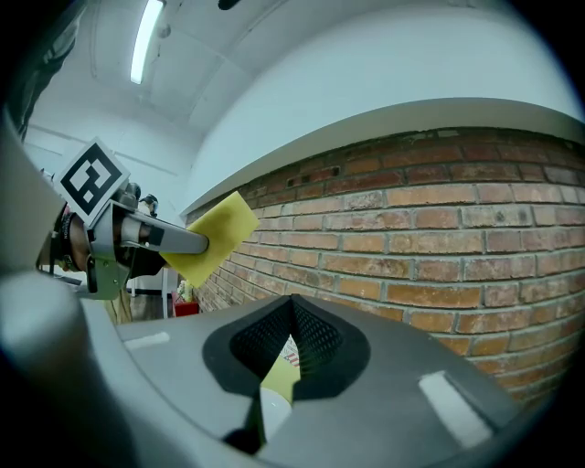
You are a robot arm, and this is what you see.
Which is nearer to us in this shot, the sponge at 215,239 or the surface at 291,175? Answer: sponge at 215,239
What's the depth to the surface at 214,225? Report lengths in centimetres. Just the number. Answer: 18.4
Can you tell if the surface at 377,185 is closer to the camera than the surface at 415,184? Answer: No
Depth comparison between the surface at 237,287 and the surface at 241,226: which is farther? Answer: surface at 237,287
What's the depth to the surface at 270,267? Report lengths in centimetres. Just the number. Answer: 52.4
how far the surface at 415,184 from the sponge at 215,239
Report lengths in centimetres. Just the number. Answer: 44.5
